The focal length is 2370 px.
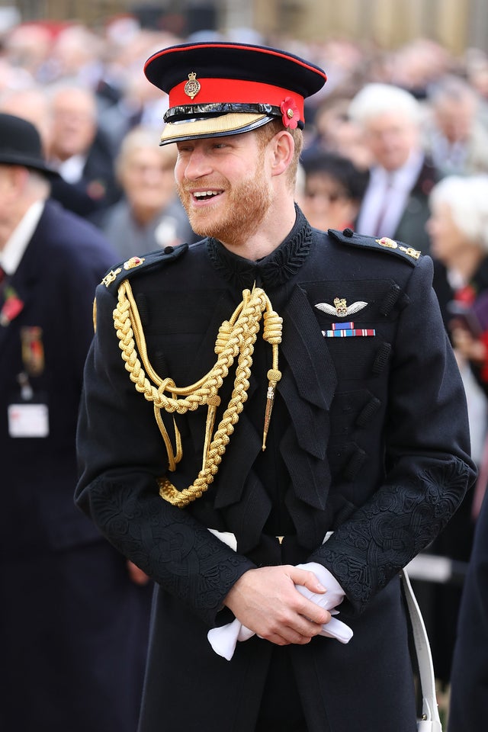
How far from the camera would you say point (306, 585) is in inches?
189

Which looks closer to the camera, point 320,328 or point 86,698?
point 320,328

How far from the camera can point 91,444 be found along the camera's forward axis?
5227 mm

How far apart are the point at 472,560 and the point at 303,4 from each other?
235 feet

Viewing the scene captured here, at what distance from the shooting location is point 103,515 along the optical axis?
203 inches

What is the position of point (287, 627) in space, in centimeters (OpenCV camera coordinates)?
(9, 53, 477)

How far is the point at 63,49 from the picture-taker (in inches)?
1217

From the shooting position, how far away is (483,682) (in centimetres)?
523

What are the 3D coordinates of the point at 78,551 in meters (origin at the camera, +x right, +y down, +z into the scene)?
(-0.56, 0.62, 7.93)

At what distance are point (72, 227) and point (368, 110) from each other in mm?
6326

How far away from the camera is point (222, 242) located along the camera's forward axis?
523cm

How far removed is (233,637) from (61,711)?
3.19m

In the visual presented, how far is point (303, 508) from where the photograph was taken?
505cm

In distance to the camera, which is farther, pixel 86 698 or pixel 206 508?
pixel 86 698

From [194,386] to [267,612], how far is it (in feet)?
1.90

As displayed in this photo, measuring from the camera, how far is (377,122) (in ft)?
47.1

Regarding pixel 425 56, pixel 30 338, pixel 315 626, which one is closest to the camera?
pixel 315 626

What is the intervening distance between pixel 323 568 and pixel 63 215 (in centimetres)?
375

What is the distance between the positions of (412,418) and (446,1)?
216 ft

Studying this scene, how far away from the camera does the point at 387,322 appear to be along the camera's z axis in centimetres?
512

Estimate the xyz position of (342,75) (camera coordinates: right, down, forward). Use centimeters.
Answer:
(129, -378, 3084)

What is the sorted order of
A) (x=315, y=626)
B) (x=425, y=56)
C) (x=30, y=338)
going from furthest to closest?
(x=425, y=56)
(x=30, y=338)
(x=315, y=626)

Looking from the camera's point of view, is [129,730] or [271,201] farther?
[129,730]
